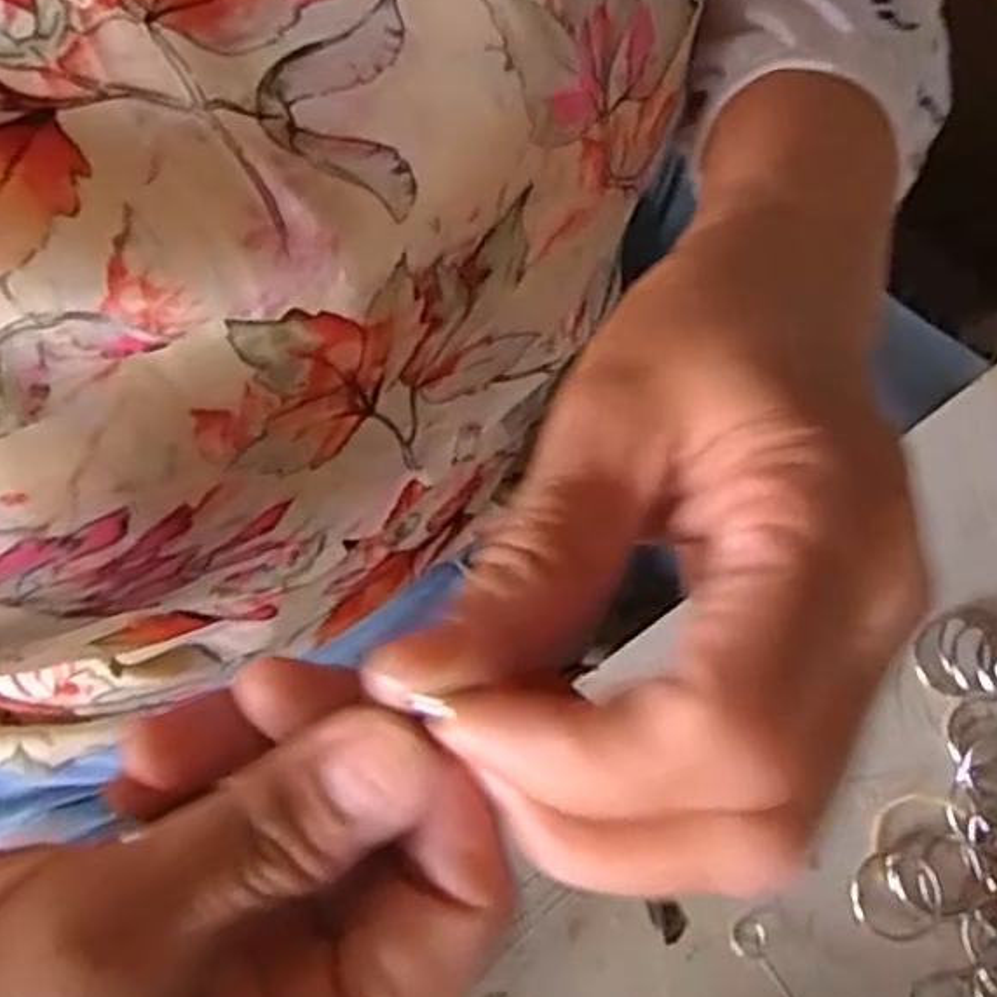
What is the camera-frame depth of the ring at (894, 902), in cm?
31.5
